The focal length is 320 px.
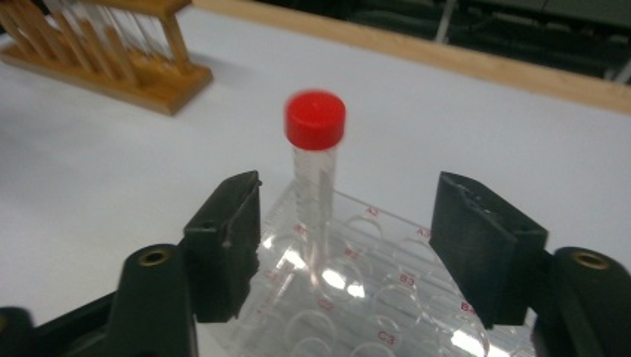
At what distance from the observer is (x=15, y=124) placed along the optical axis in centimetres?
29.4

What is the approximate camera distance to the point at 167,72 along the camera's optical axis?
1.060 ft

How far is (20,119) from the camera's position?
0.978ft

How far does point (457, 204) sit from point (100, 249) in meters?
0.225

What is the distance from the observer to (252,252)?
0.085 meters

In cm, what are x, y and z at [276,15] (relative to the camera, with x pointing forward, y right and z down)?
(48.3, -5.7, -24.6)

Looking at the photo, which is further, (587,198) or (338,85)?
(338,85)

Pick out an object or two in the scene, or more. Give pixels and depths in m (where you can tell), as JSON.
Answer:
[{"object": "clear tray", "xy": [372, 313]}, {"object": "red-capped tube", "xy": [314, 186], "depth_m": 0.127}]

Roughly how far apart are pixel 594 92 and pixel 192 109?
1.415ft

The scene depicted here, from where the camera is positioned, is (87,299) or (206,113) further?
(206,113)

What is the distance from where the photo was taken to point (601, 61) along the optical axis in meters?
1.462

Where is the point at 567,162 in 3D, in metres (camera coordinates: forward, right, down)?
(0.263, 0.208, -0.013)

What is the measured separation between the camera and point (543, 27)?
5.484ft

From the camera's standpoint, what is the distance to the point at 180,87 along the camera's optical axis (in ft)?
1.009

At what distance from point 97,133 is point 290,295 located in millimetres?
260

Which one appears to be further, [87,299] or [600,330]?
[87,299]

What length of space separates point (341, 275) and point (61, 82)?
372 mm

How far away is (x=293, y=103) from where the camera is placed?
4.27 inches
